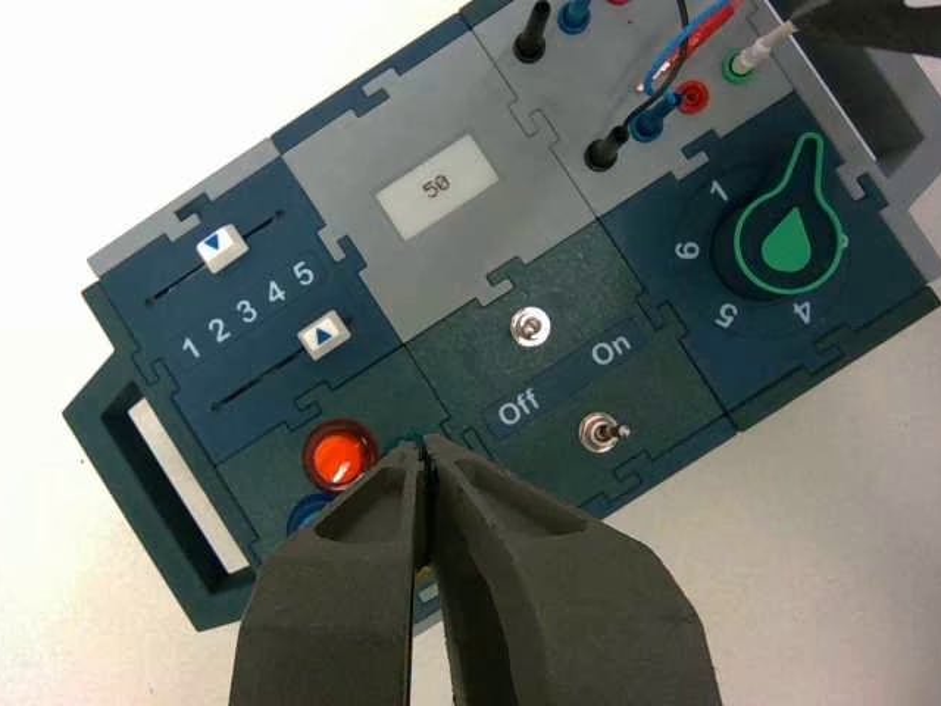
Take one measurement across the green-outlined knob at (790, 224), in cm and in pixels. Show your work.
True span ≈ 4.3 cm
Opposite edges: (758, 196), (838, 268)
Span in the image = √((838 - 758)² + (268 - 196)²) = 108 px
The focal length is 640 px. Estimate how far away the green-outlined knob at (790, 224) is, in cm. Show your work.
Distance = focal length × true span / span in the image = 640 × 4.3 / 108 = 25.5 cm
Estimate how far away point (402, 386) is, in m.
0.288
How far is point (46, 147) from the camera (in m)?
0.376
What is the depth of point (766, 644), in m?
0.370
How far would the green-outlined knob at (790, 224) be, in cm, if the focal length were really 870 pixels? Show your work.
Distance = focal length × true span / span in the image = 870 × 4.3 / 108 = 34.6 cm
